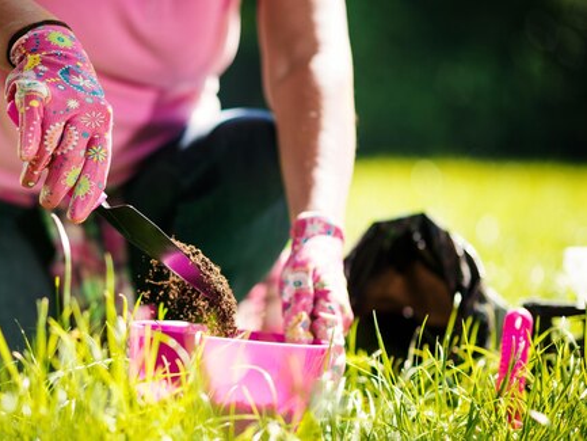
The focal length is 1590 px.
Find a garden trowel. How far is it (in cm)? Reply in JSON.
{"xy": [153, 243], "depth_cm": 143.4}
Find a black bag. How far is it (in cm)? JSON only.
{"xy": [418, 286], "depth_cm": 192.0}
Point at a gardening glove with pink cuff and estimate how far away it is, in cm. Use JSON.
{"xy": [58, 118], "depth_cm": 139.3}
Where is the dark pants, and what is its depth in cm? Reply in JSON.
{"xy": [166, 192], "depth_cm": 194.3}
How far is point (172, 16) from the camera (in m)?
1.974
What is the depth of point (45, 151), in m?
1.404
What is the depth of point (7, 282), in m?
1.904
